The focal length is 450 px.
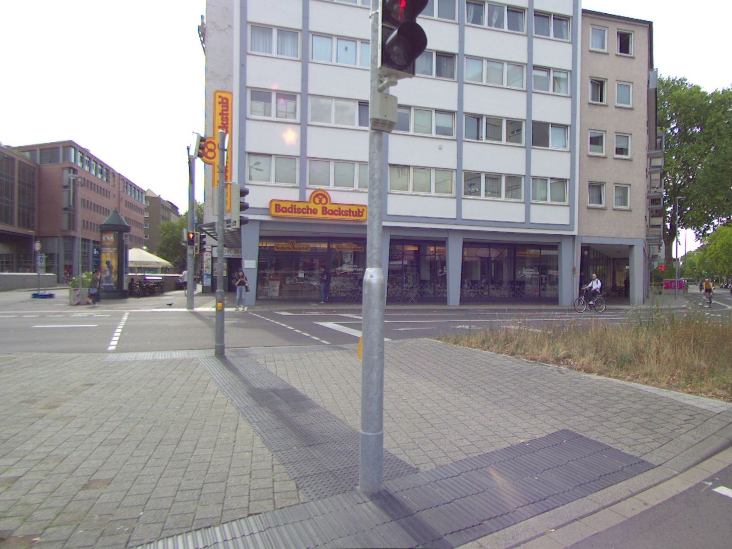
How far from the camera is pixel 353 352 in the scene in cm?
816

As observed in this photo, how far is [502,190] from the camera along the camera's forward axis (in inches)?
908

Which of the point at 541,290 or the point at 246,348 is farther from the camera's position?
the point at 541,290

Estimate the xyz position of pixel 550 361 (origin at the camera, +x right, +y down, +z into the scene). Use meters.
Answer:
(2.84, 1.28, 6.79)

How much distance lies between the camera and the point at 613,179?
25.4m

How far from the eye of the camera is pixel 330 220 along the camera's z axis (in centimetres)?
2157

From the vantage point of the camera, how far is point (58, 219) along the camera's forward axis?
68.7 metres

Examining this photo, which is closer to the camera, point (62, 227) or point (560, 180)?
point (560, 180)

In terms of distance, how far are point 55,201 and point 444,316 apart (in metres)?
73.8

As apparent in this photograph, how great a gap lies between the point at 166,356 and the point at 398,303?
1303 centimetres

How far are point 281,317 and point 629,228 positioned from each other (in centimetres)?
2145

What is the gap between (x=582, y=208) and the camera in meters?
24.5

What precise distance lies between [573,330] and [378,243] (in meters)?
7.28

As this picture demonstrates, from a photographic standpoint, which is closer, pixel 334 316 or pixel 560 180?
pixel 334 316

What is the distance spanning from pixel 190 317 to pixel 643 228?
29.7 meters

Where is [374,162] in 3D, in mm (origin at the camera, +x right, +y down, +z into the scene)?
(58, -754, 3149)

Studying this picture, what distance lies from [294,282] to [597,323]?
2258 cm

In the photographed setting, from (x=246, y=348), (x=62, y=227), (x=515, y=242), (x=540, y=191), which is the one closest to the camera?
(x=246, y=348)

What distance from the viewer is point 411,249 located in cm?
2750

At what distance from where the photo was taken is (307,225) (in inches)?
922

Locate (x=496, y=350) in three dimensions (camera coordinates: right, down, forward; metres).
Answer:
(2.29, 1.27, 7.76)

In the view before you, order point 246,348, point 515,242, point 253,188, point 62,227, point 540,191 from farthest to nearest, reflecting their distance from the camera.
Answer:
point 62,227
point 515,242
point 540,191
point 253,188
point 246,348

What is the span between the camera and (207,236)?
110 feet
